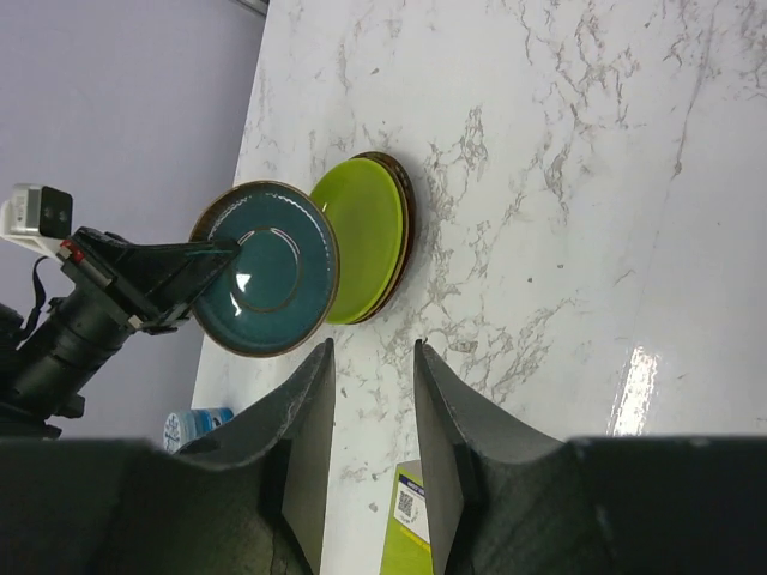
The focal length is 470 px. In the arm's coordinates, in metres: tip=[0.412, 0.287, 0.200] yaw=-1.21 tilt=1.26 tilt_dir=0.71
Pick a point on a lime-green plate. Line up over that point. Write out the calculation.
Lime-green plate: pixel (357, 194)
Where the gripper would land: (608, 373)
Offset right in the picture ≈ -0.193 m
Offset up in the picture ≈ 0.170 m
Picture right, in the arm's axes = (cos(yaw), sin(yaw)) = (cos(-1.21), sin(-1.21)) = (0.353, -0.936)
Picture up, in the arm's axes = (-sin(yaw), cos(yaw)) = (0.936, 0.353)
Move = offset right · picture right + offset up · picture up = -0.193 · (0.353, -0.936) + 0.170 · (0.936, 0.353) = (0.091, 0.241) m
New position = tip + move = (0.412, 0.287) + (0.091, 0.241) = (0.503, 0.528) m
Length of the move = √(0.091² + 0.241²) = 0.258 m
Lined up before the move (within 0.02 m)? 0.258 ≥ 0.02, so no
